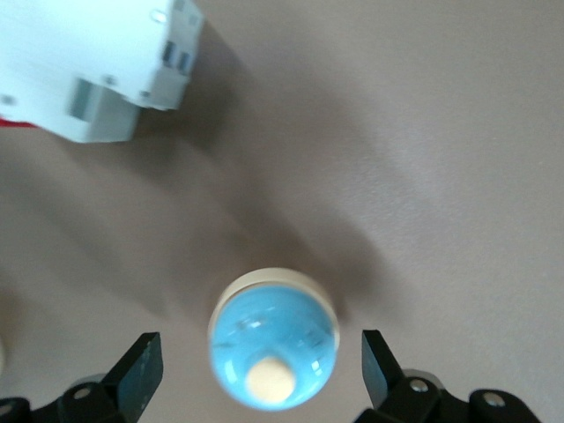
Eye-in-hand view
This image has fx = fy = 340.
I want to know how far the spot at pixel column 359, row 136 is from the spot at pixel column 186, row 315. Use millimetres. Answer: 126
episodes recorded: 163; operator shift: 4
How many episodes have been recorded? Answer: 163 episodes
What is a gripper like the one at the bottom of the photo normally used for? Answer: It is used to grasp and hold objects.
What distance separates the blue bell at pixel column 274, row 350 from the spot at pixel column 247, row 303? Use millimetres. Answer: 23
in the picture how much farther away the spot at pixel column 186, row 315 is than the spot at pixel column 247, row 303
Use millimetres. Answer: 28
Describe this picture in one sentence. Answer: A robot gripper's two black fingers are on either side of a round, shiny blue object with a cream knob and rim on a plain grey-beige surface, with a white boxy device at the top left.
